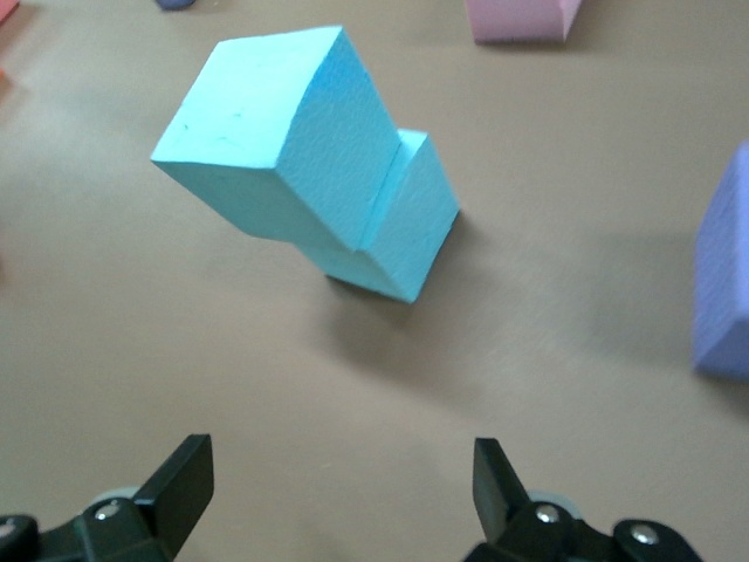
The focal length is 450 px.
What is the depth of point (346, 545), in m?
0.20
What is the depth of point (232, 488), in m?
0.23
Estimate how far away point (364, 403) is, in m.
0.22
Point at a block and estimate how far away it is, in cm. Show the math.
Pixel: (721, 248)
Edge pixels: (720, 179), (720, 375)
Apparent size = 375 - 179 = 196 px
Physical size ~ 7.2 cm
Depth = focal length * physical size / apparent size = 450 * 7.2 / 196 = 16.5 cm
